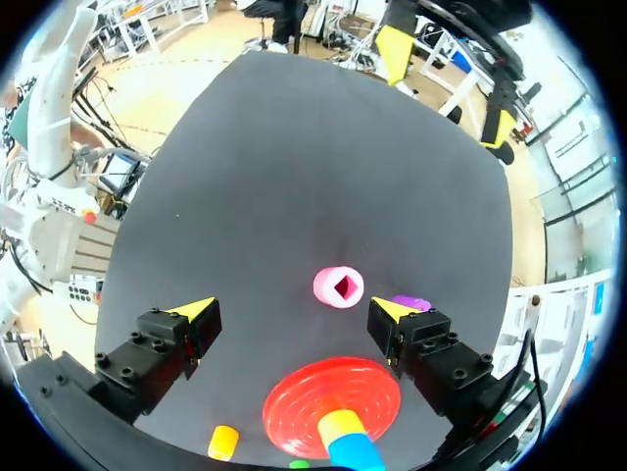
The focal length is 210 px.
> how far away is the pink cylinder at pixel 340,287 from point 358,177
Round it.
14 centimeters
> What's the depth to point 365,73? Round it.
146 centimeters
> Work out whether point 297,93 or the pink cylinder at pixel 340,287 is the more distant one.
Point 297,93
> Give me the range from the camera to point 410,227. Round it.
24 centimeters
> Next, the distance between point 450,221 and point 410,227. Round it.
8 centimeters
> depth from camera for point 338,372
Round it.
17 centimeters
> What's the depth to point 358,177? Round it.
25 centimeters
> Out of point 450,221 and point 326,272, which one is the farther away?
Point 450,221
